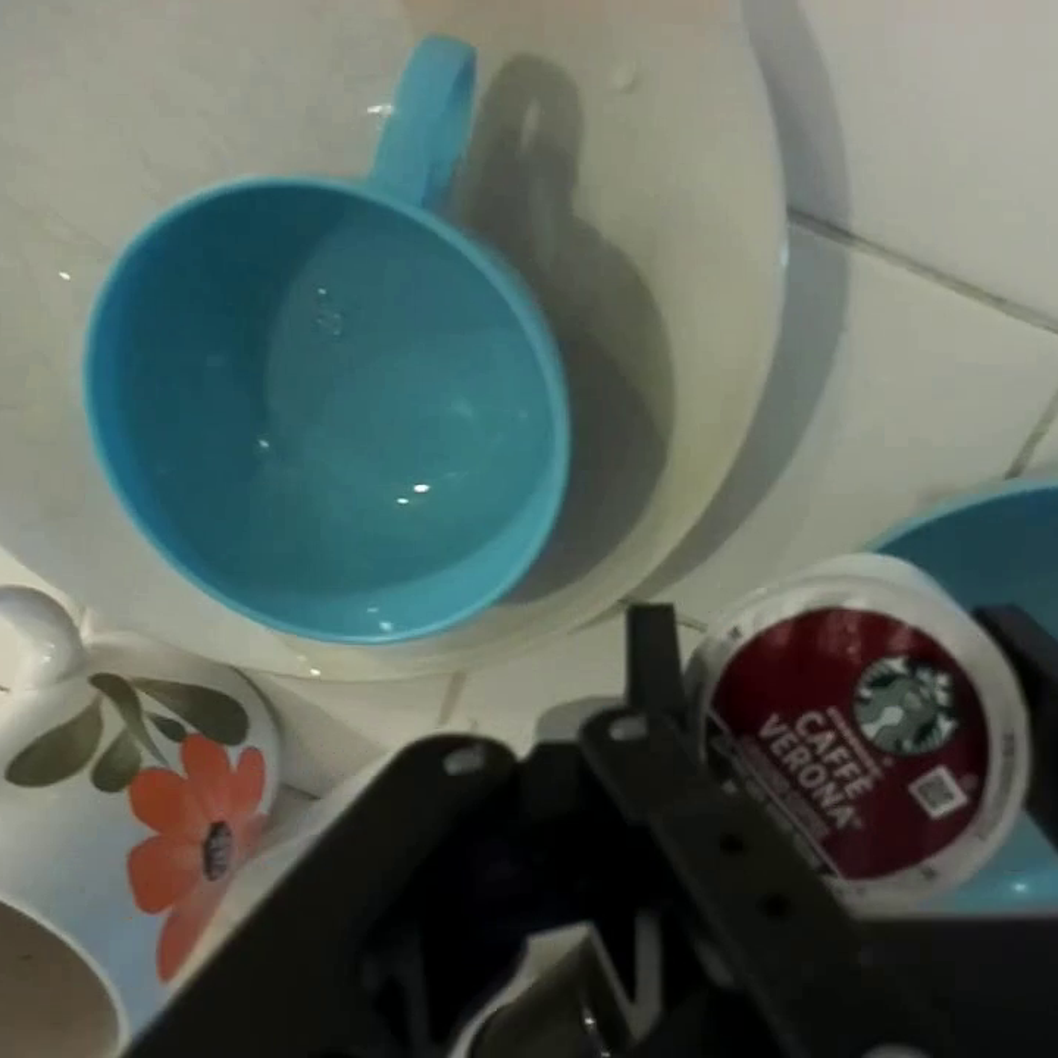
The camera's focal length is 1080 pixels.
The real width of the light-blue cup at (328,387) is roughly 9.8 cm.
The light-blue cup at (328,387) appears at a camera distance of 26.7 cm.
